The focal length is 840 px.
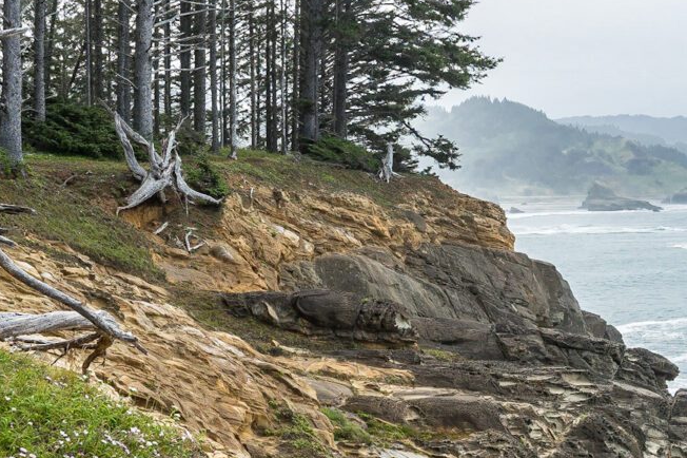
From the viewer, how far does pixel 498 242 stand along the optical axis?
31438 millimetres

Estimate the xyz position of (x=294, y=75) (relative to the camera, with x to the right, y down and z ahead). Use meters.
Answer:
(-2.37, -7.29, 39.38)

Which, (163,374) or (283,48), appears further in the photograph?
(283,48)

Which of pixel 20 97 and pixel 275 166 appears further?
pixel 275 166

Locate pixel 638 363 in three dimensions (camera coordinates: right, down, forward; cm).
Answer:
(668, 300, 2001)

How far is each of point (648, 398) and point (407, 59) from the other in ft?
79.8

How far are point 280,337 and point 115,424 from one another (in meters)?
9.01

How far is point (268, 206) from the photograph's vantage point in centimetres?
2306

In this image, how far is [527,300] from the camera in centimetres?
2810

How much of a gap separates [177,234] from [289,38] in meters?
23.9

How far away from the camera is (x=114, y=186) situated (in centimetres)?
1965

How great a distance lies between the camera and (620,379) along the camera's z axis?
18524 mm

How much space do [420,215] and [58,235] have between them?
1715 cm

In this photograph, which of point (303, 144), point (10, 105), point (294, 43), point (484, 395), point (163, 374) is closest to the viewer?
point (163, 374)

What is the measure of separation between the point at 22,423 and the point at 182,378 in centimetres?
442

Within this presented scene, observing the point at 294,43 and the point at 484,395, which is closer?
the point at 484,395

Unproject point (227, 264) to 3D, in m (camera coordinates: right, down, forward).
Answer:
(-2.69, 0.77, 19.28)

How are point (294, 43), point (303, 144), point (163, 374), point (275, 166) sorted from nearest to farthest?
point (163, 374), point (275, 166), point (303, 144), point (294, 43)

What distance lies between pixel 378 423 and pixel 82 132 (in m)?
15.0

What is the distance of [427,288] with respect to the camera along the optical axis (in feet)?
79.3

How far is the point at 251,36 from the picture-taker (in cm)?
3794

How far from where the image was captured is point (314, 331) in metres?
16.6

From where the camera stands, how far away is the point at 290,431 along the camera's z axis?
34.9 feet
